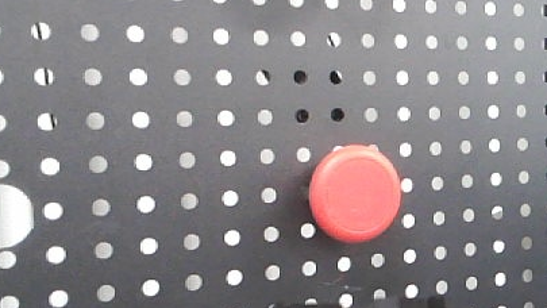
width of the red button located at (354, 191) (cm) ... 3.7
